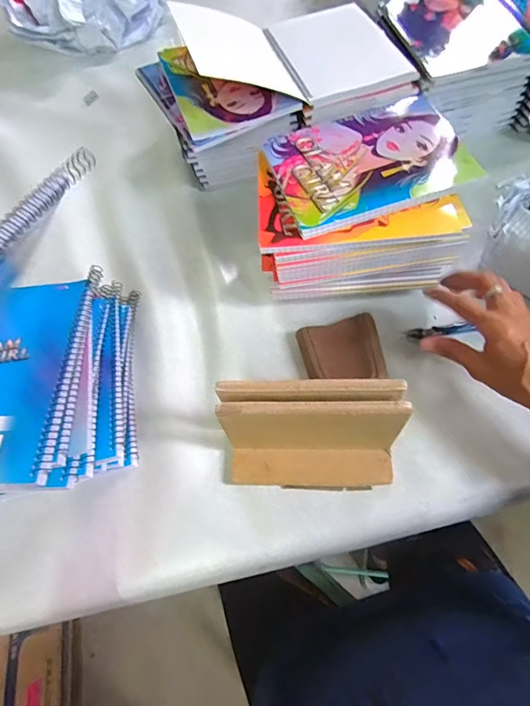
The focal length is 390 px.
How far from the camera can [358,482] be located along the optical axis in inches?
15.26

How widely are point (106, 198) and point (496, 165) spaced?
60.6cm

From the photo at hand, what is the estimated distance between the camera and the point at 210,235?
1.843 ft

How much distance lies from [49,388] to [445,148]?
46.3 cm

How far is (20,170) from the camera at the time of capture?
25.79 inches

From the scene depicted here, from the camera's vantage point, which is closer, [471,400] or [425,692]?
[425,692]

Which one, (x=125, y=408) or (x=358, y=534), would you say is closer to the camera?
(x=358, y=534)

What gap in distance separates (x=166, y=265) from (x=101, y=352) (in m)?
0.172

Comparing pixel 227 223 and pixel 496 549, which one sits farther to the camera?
pixel 496 549

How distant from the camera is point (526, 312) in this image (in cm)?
35.9

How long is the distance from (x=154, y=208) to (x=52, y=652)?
0.974 meters

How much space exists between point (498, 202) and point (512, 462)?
11.30 inches

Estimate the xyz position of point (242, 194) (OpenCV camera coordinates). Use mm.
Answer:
(-34, -239, 592)

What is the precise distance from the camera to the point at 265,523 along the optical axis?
1.249ft

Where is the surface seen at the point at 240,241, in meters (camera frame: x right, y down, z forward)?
(-0.034, -0.156, 0.551)

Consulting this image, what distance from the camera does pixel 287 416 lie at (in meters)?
0.321

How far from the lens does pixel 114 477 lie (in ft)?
1.350

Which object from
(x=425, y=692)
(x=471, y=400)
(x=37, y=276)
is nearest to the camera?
(x=425, y=692)

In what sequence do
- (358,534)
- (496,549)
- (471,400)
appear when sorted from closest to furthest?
(358,534)
(471,400)
(496,549)

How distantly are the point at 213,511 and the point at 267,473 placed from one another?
0.064 metres

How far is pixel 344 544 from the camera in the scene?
0.372 meters

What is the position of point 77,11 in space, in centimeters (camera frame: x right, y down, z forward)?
(-34.8, -63.3, 72.9)

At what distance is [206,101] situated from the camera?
51.8cm
